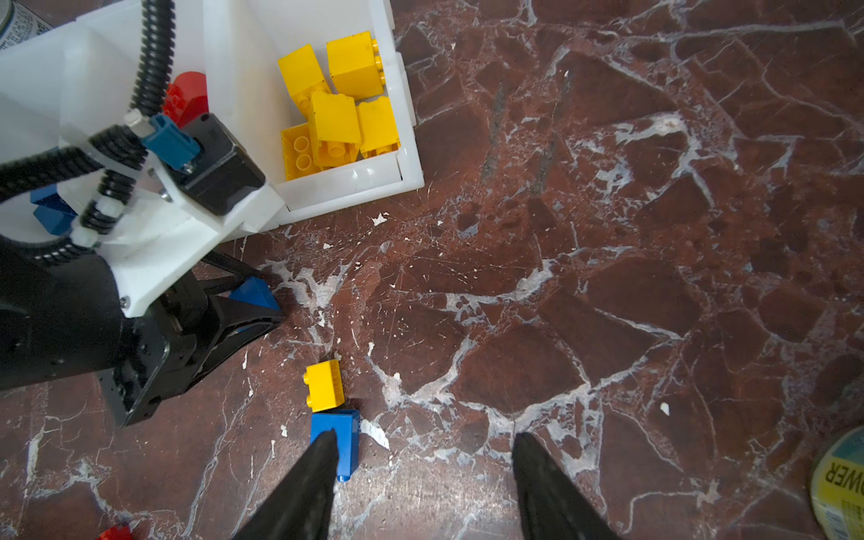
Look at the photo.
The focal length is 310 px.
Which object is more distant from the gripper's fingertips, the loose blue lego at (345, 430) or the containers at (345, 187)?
the containers
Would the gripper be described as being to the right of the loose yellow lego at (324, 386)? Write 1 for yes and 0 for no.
1
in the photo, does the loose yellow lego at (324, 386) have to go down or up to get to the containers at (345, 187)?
up
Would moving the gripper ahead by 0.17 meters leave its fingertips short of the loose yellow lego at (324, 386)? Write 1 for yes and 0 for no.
0
